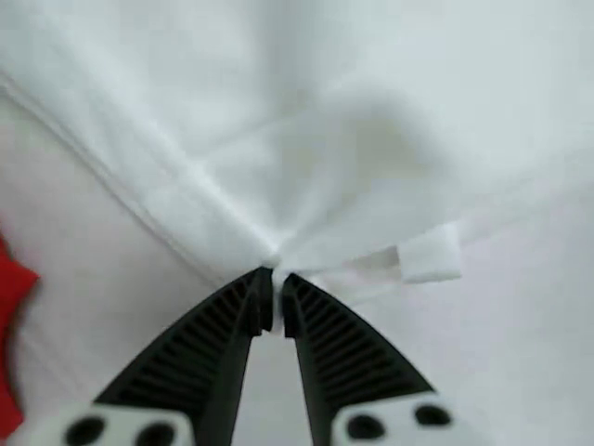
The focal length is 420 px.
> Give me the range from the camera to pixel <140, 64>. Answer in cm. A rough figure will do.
around 11 centimetres
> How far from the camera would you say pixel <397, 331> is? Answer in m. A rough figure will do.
around 0.13 metres
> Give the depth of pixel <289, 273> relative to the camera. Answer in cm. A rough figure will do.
around 13 centimetres
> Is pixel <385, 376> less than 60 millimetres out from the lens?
no
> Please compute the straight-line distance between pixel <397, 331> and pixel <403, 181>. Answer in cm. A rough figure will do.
around 5 centimetres
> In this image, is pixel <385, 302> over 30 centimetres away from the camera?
no
